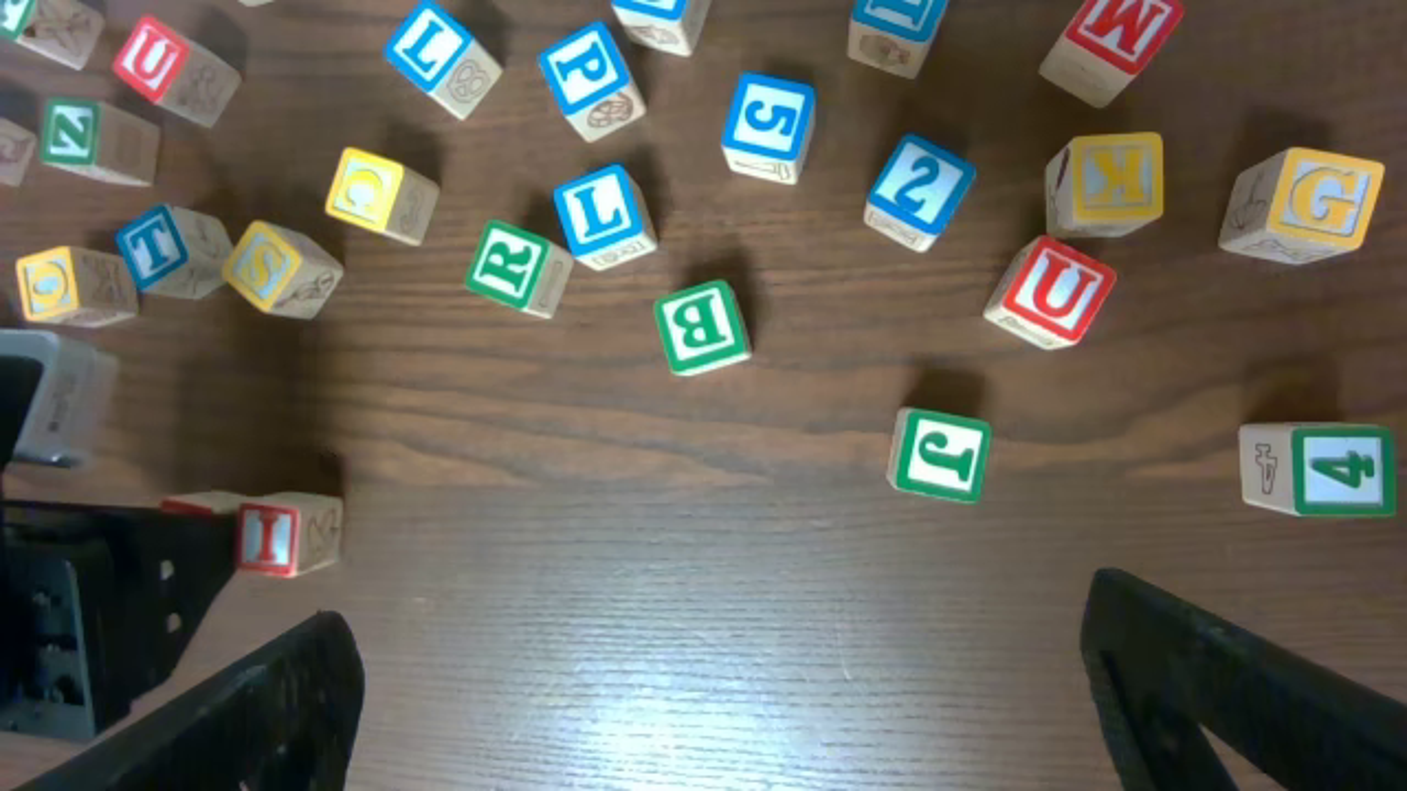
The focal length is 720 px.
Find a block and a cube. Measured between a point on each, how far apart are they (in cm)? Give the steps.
Block: pixel (1315, 464), depth ≈ 23.9 cm
Cube: pixel (926, 179), depth ≈ 26.1 cm
Offset in the image plane ≈ 16.2 cm
Depth offset = 26.1 - 23.9 = 2.2 cm
Total distance = sqrt(offset in the image plane^2 + depth offset^2) = sqrt(16.2^2 + 2.2^2) = 16.3 cm
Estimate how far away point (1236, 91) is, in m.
0.273
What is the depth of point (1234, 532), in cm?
27.0
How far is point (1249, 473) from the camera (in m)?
0.263
